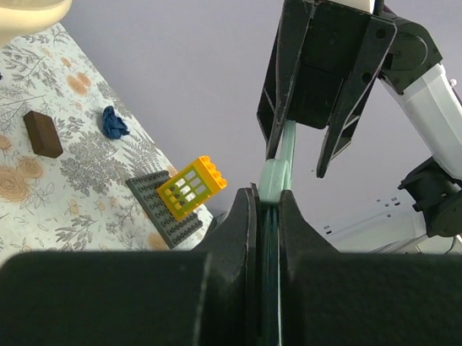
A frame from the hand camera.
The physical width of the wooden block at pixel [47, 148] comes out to 3.2 centimetres.
